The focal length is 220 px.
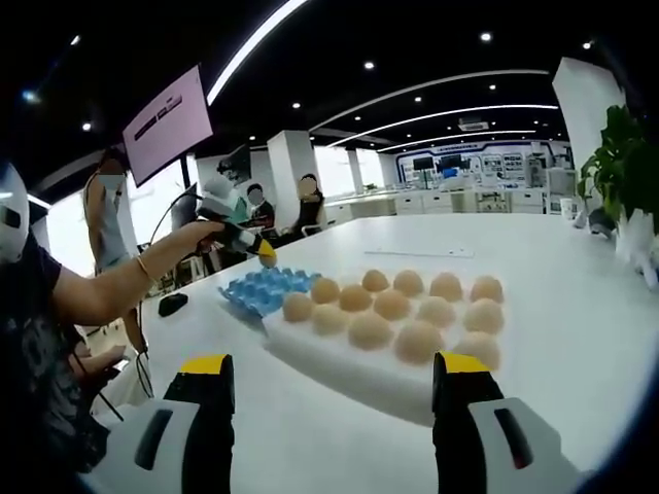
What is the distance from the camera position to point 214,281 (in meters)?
0.620

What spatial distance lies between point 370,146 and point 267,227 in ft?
14.044

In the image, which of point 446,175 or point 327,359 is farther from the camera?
point 446,175

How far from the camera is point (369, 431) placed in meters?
0.130

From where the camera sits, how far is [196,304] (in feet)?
1.507

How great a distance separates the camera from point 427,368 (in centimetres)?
14.5

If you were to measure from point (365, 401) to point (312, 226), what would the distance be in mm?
2432

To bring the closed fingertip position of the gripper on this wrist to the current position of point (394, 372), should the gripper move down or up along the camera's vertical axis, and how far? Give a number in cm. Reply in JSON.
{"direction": "down", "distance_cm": 4.0}

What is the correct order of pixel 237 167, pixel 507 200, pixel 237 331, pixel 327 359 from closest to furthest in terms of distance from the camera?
pixel 327 359, pixel 237 331, pixel 237 167, pixel 507 200

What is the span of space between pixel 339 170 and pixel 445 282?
18.403ft

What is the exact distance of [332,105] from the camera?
11.741ft

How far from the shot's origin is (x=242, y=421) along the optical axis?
0.150 meters

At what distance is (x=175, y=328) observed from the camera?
13.55 inches

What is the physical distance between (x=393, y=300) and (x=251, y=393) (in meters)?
0.191

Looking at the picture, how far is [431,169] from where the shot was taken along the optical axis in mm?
4969

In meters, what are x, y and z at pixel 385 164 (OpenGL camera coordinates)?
(1.455, 2.511, -5.527)

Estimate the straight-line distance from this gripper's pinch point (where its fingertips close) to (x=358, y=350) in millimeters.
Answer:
70

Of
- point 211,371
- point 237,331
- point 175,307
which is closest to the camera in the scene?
point 211,371

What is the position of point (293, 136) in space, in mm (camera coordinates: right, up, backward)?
(-853, 2597, -4208)

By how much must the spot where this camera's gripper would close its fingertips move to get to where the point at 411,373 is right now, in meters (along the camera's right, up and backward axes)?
(0.051, -0.038, -0.019)

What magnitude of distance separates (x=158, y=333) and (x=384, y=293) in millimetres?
453

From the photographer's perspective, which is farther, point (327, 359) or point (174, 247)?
point (174, 247)

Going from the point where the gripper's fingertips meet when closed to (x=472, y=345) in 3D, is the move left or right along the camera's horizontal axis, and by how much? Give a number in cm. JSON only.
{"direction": "right", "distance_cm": 9.6}

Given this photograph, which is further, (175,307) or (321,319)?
(175,307)

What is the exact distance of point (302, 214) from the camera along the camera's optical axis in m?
2.676

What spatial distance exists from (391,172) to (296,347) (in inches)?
240.77

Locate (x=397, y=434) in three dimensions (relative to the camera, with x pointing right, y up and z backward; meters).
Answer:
(0.051, -0.140, -0.121)
